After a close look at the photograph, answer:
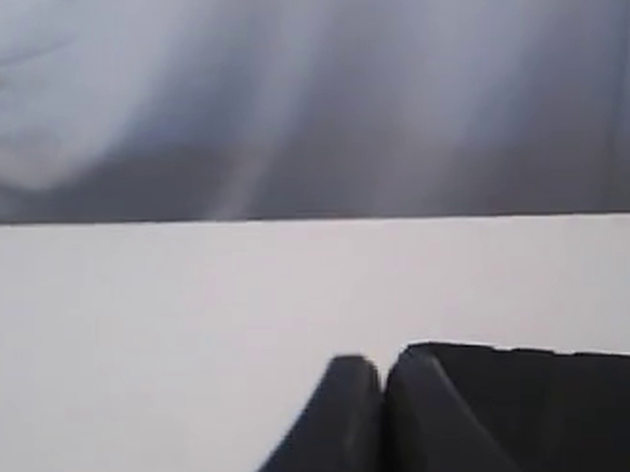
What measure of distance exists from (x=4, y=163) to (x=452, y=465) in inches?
41.20

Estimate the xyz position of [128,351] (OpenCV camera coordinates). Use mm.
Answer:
(-147, 91, 752)

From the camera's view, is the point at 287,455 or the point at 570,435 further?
the point at 570,435

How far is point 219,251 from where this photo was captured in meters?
0.820

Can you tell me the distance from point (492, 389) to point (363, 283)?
0.660 feet

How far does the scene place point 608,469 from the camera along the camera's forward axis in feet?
1.668

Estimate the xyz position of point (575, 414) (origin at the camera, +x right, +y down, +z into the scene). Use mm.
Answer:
(152, 104, 540)

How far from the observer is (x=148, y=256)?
83.5 centimetres

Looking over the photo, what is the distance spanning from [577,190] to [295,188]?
0.301 metres

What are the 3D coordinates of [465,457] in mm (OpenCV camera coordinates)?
(14, 21, 88)

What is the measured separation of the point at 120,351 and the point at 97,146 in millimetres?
347

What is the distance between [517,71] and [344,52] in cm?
16.6

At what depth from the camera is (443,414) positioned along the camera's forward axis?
9.8 cm

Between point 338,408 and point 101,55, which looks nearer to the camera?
point 338,408

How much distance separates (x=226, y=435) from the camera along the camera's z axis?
66.5 cm

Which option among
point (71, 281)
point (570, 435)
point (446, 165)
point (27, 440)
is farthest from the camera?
point (446, 165)

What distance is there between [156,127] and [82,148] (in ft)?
0.302

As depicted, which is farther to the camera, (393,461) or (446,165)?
(446,165)

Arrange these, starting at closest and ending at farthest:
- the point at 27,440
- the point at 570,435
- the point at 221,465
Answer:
1. the point at 570,435
2. the point at 221,465
3. the point at 27,440

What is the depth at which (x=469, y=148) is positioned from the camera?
91.3cm

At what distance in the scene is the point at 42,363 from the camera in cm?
76.4

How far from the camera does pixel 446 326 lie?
0.691 meters

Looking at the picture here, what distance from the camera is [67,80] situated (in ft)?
3.211
